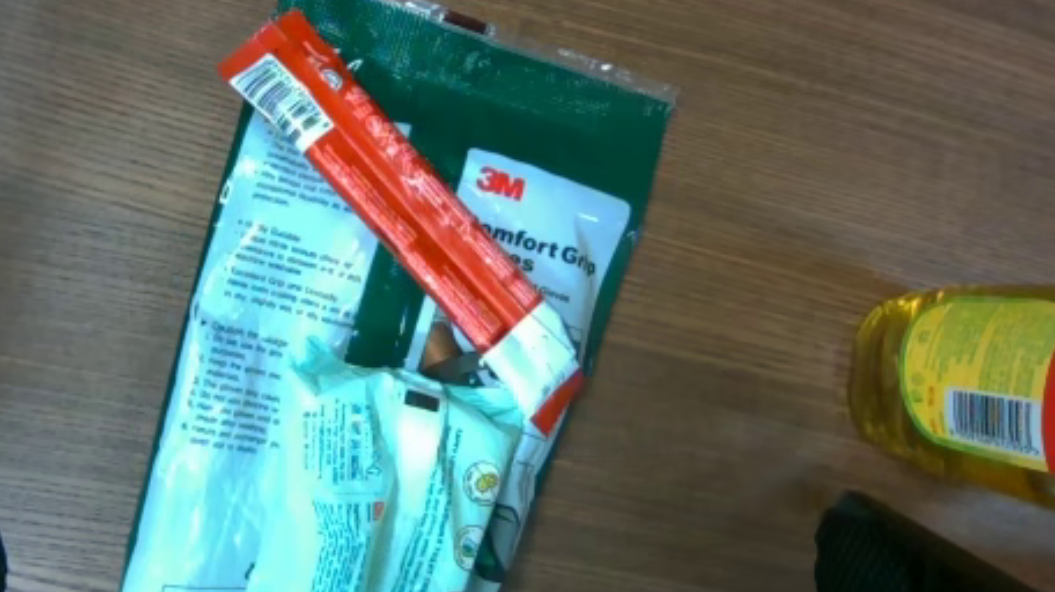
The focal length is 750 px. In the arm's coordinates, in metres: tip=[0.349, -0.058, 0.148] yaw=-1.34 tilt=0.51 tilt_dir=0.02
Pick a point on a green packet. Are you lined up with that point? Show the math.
Green packet: at (535, 126)
Going straight down, the gripper lands at: (375, 410)
Error right in the picture ~ 0.056 m
Error up in the picture ~ 0.093 m
Picture right, in the arm's axes = (cos(yaw), sin(yaw)) = (cos(-1.34), sin(-1.34)) = (0.229, -0.973)
Picture up, in the arm's axes = (-sin(yaw), cos(yaw)) = (0.973, 0.229)
Move = error right * picture right + error up * picture up = 0.056 * (0.229, -0.973) + 0.093 * (0.973, 0.229) = (0.103, -0.033) m
Target = tip + move = (0.349, -0.058) + (0.103, -0.033) = (0.452, -0.091) m
Length of the move = sqrt(0.103**2 + (-0.033)**2) = 0.108 m
Lined up (within 0.02 m)? 0.108 >= 0.02, so no
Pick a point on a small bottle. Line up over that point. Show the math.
Small bottle: at (1009, 375)
Going straight down, the gripper lands at: (375, 410)
Error right in the picture ~ 0.183 m
Error up in the picture ~ 0.011 m
Picture right, in the arm's axes = (cos(yaw), sin(yaw)) = (cos(-1.34), sin(-1.34)) = (0.229, -0.973)
Picture up, in the arm's axes = (-sin(yaw), cos(yaw)) = (0.973, 0.229)
Move = error right * picture right + error up * picture up = 0.183 * (0.229, -0.973) + 0.011 * (0.973, 0.229) = (0.053, -0.176) m
Target = tip + move = (0.349, -0.058) + (0.053, -0.176) = (0.402, -0.234) m
Length of the move = sqrt(0.053**2 + (-0.176)**2) = 0.184 m
Lined up before moving (within 0.02 m)? 0.184 >= 0.02, so no
